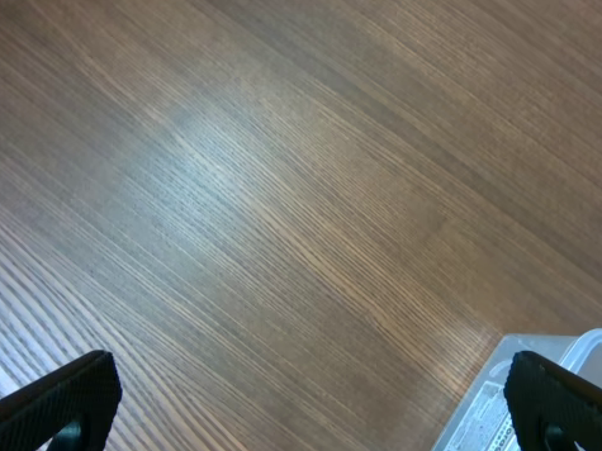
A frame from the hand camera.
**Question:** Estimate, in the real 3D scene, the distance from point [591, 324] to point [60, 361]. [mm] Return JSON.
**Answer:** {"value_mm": 394}

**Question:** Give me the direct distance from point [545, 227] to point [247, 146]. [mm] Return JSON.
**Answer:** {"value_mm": 245}

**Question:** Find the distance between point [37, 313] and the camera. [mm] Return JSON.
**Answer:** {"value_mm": 294}

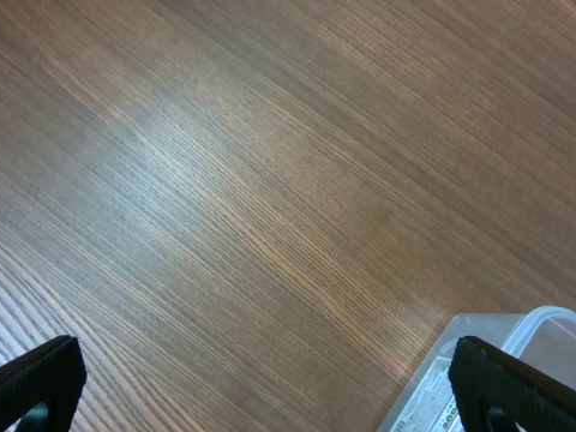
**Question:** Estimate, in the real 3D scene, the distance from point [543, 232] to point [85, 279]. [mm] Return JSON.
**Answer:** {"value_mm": 377}

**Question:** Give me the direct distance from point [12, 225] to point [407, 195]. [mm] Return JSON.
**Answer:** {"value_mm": 315}

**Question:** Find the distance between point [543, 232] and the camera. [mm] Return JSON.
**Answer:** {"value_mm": 341}

